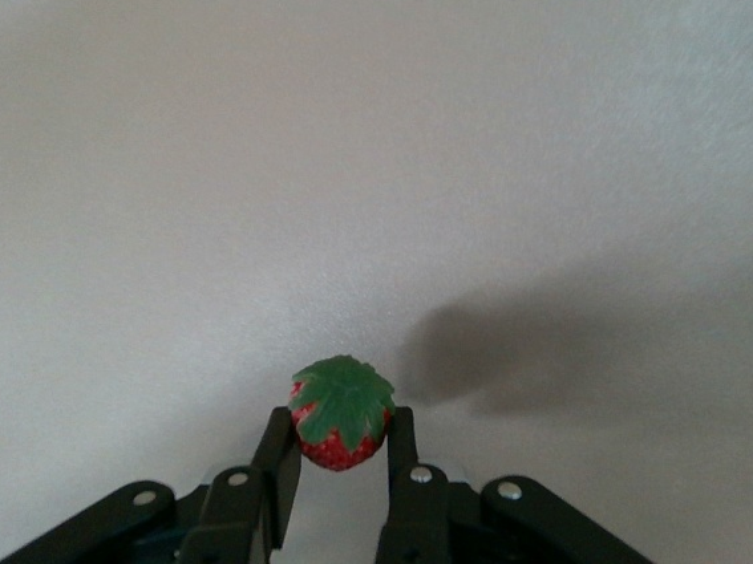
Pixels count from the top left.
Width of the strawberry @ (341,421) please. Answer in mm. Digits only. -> 29
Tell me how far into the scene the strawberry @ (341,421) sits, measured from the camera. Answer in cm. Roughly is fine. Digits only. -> 14
